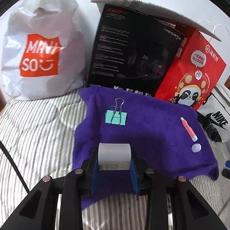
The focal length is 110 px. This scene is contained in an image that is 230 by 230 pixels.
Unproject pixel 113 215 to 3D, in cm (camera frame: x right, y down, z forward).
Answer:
(-0.1, 14.5, 10.7)

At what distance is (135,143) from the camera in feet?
0.67

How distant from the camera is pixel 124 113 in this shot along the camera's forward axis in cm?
22.2

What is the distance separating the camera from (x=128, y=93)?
260 mm

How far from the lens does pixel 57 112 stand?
0.21 metres

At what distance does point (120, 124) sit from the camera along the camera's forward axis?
0.22 metres

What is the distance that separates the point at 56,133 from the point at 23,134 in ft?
0.24

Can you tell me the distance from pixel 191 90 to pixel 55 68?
0.38 meters

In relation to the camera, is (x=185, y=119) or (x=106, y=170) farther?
(x=185, y=119)

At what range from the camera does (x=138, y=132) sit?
0.23 m

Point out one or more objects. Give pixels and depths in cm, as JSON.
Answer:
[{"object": "clamped paper roll", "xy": [114, 155], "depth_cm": 9.7}]

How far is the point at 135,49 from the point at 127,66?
5.0 centimetres

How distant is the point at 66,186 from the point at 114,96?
21.8 cm

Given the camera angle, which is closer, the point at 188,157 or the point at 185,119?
the point at 188,157

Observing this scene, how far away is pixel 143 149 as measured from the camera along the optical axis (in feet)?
0.65

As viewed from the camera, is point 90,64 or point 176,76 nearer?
point 90,64

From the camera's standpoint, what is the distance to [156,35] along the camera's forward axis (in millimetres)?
191

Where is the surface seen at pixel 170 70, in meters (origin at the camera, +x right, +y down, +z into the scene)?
(0.154, -0.126, 0.258)
